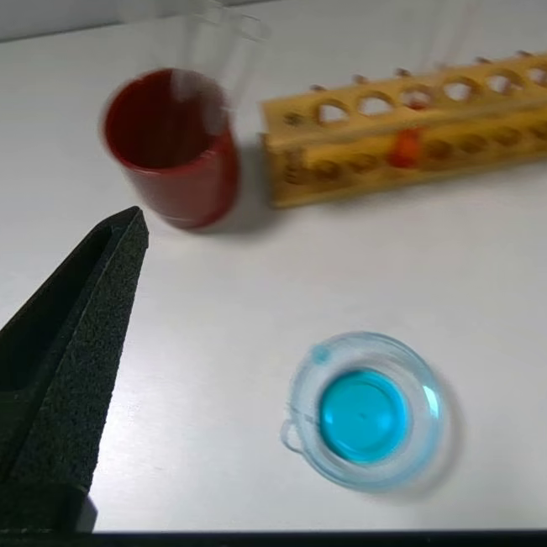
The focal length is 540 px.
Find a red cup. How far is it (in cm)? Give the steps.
Position in the image: (175, 191)
Opposite edges: (153, 71), (189, 228)
Size in the image = √((189 - 153)² + (228 - 71)²) = 161 px
True size ≈ 11.1 cm
Distance = focal length · true size / size in the image = 540 · 11.1 / 161 = 37.2 cm
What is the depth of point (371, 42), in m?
0.499
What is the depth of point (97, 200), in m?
0.426
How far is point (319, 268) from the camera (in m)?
0.399
